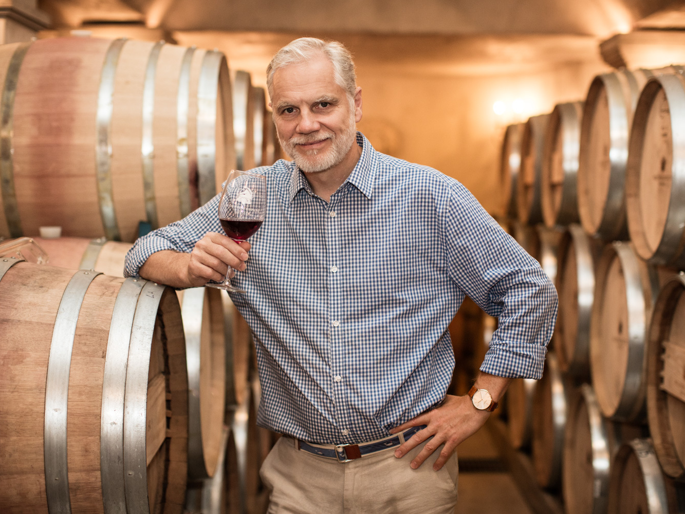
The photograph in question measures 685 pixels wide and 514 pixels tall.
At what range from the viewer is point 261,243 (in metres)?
1.75

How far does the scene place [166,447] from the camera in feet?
6.11

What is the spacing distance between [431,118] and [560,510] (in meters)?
6.17

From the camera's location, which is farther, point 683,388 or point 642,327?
point 642,327

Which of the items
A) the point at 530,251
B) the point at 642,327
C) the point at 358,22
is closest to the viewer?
the point at 642,327

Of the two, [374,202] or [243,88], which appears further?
[243,88]

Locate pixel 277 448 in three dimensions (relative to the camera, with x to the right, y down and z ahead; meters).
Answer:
(-0.20, 0.58, 1.87)

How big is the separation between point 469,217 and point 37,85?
171 centimetres

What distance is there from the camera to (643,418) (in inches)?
110

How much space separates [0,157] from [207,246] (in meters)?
1.30

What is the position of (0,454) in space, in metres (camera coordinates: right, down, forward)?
(-0.74, 0.43, 1.35)

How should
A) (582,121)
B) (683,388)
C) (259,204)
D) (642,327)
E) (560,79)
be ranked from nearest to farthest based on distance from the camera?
(259,204), (683,388), (642,327), (582,121), (560,79)

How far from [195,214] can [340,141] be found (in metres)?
0.49

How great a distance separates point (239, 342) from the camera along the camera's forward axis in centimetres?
313

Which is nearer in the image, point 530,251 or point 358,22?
point 530,251

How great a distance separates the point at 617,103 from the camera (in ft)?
9.69

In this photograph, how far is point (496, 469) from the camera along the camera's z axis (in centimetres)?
491

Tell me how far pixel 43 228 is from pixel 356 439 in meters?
1.43

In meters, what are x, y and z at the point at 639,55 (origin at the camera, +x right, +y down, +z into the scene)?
(2.61, -1.77, 5.39)

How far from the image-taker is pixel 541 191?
4.33 meters

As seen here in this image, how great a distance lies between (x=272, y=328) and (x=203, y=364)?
2.47 ft

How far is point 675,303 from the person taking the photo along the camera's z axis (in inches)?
89.4

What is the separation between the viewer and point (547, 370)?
4.00 m
